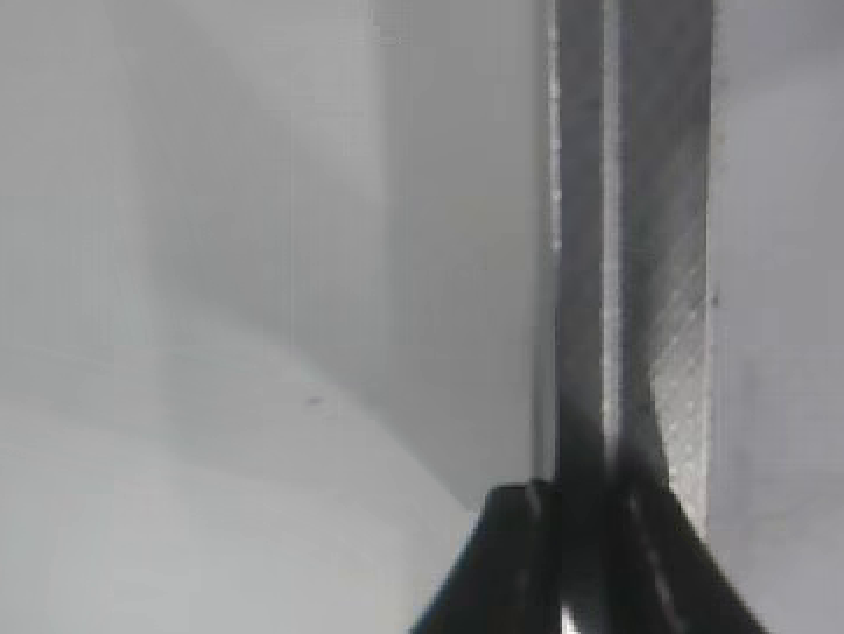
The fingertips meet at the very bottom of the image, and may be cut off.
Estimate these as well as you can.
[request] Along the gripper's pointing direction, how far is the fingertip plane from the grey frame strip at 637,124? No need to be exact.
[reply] About 23 mm, forward only.
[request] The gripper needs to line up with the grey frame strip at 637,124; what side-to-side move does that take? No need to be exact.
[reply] 5 mm right.
